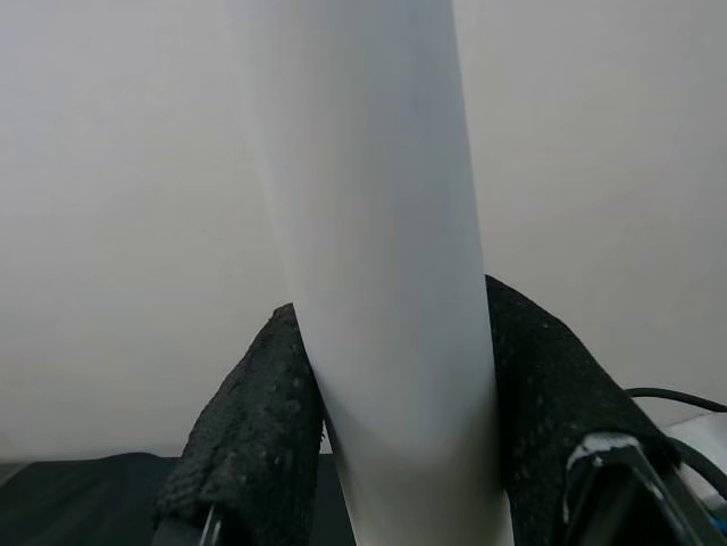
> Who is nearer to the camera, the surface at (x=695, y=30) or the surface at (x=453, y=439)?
Looking at the surface at (x=695, y=30) and the surface at (x=453, y=439), what sits nearer the lens is the surface at (x=453, y=439).
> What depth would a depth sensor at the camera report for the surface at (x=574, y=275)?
The distance from the camera to the surface at (x=574, y=275) comes out to 424 mm.
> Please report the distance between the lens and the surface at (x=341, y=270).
The camera depth at the surface at (x=341, y=270) is 61 mm.
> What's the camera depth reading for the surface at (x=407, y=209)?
The surface at (x=407, y=209) lies at roughly 59 mm from the camera.
